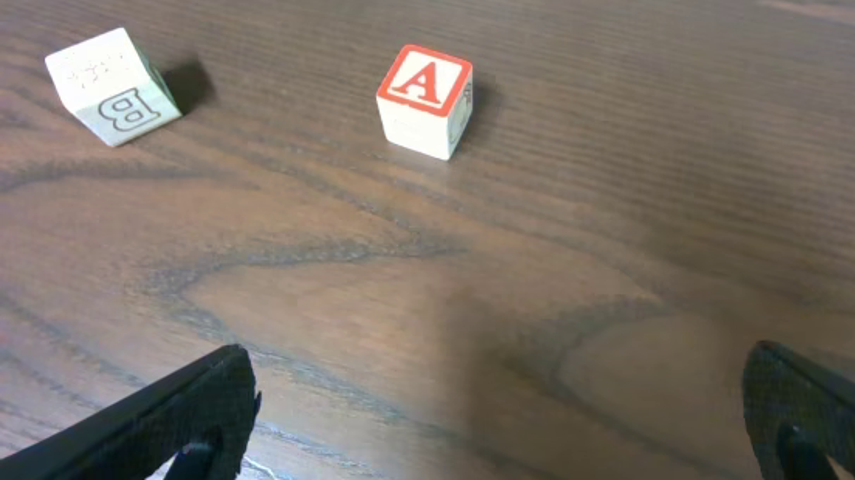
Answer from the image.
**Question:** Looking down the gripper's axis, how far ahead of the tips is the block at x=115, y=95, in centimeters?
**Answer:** approx. 11.9 centimeters

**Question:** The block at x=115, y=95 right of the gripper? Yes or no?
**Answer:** no

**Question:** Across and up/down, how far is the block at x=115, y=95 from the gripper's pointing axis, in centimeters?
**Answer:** left: 14.6 centimeters; up: 2.8 centimeters

